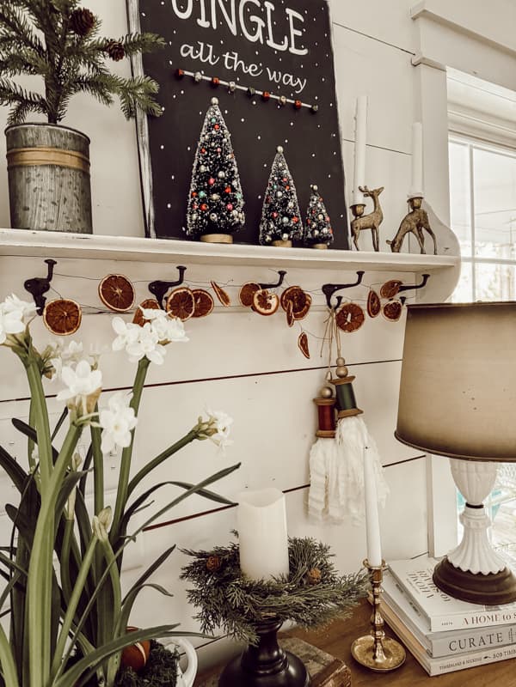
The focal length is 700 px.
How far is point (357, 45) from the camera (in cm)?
137.6
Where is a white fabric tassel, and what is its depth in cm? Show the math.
Location: (354, 467)
Opposite edges: (353, 416), (359, 522)
Size in pixels = √((359 − 353)² + (522 − 416)²) = 106 px
True size ≈ 19.6 cm
Depth = focal length × true size ÷ size in pixels = 700 × 19.6 ÷ 106 = 129.4 cm
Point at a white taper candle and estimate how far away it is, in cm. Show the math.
Location: (371, 512)
Opposite edges: (365, 446), (375, 566)
Size in pixels = √((375 − 365)² + (566 − 446)²) = 120 px
True size ≈ 19.6 cm
Depth = focal length × true size ÷ size in pixels = 700 × 19.6 ÷ 120 = 114.3 cm
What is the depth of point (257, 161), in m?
1.205
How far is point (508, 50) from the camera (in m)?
1.602
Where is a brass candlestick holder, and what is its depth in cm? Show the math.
Location: (377, 639)
Opposite edges: (373, 565), (379, 671)
Size in pixels = √((379 − 373)² + (671 − 565)²) = 106 px
True size ≈ 18.0 cm
Depth = focal length × true size ÷ size in pixels = 700 × 18.0 ÷ 106 = 118.9 cm
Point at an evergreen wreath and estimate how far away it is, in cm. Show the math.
Location: (270, 596)
Opposite edges: (187, 592), (366, 586)
Size in pixels = √((366 − 187)² + (592 − 586)²) = 179 px
True size ≈ 26.8 cm
Depth = focal length × true size ÷ size in pixels = 700 × 26.8 ÷ 179 = 104.8 cm
